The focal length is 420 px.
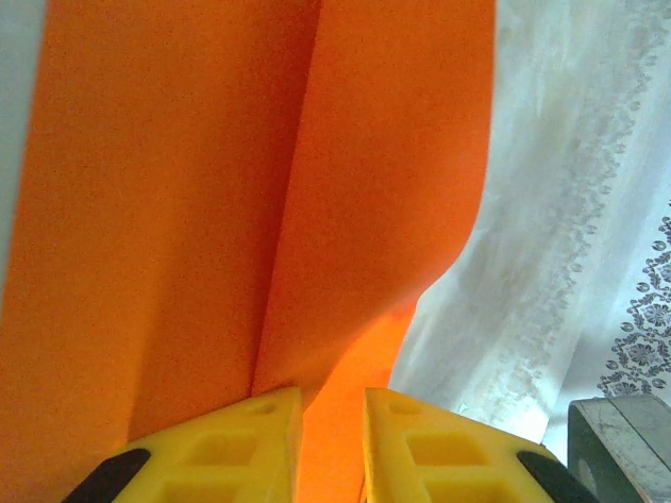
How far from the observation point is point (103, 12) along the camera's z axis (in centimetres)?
4.6

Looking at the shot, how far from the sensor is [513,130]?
0.150 meters

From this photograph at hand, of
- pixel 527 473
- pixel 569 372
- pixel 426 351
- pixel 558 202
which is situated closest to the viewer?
pixel 527 473

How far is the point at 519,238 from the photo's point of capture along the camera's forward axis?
0.197 metres

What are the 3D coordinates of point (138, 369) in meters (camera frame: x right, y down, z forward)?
(-0.030, 0.018, 0.063)

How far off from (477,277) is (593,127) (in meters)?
0.148

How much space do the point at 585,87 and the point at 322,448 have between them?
8.17 inches

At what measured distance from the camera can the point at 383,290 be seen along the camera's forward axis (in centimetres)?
10.5

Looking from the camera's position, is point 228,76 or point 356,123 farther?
point 356,123

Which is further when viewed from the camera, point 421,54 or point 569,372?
point 569,372

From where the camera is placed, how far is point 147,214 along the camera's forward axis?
0.058 m

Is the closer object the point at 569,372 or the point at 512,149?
the point at 512,149

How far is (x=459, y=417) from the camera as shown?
7.5 centimetres

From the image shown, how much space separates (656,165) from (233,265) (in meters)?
0.685

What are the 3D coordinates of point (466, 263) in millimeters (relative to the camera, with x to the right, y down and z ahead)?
(48, 4, 154)

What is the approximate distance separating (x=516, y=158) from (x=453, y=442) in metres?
0.124

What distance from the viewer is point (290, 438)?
0.244ft

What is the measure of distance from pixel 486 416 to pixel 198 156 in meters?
0.259

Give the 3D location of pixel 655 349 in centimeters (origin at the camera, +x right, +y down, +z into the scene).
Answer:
(43.6, 13.3, 57.1)

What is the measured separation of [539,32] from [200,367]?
5.86 inches

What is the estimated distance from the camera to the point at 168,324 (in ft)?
0.216

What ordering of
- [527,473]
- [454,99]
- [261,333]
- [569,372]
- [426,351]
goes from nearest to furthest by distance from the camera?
[527,473] < [261,333] < [454,99] < [426,351] < [569,372]

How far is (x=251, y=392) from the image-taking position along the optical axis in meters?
0.084
